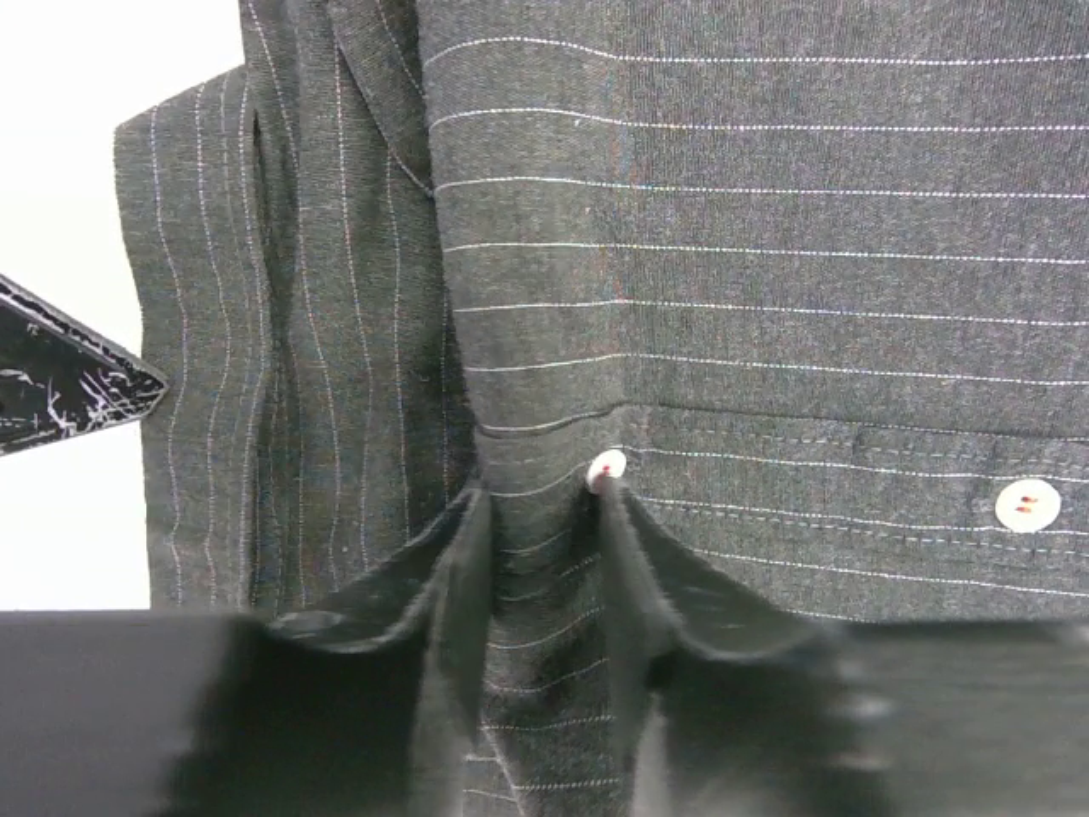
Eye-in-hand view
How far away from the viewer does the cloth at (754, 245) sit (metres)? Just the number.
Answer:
0.148
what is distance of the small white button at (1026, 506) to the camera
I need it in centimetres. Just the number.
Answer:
14.6
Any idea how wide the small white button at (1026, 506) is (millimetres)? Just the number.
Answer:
13
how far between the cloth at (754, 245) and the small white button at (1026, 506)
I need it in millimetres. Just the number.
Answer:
84
